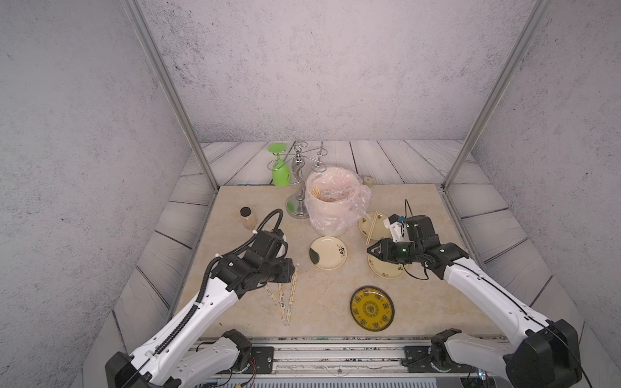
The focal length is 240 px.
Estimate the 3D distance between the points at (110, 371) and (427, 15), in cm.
112.5
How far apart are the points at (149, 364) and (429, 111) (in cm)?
111.3
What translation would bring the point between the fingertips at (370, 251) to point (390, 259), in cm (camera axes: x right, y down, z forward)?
3.5, 0.2, -10.2
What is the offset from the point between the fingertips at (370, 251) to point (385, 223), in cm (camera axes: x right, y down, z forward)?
4.2, -9.6, -2.8
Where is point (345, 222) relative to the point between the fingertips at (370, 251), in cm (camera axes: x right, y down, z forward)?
-7.4, -8.9, 7.7
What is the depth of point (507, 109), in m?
0.876
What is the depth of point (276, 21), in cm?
75.7
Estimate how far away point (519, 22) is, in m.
0.758
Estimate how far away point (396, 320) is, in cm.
82.7
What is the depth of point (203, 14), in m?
0.738
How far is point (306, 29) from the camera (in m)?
0.772
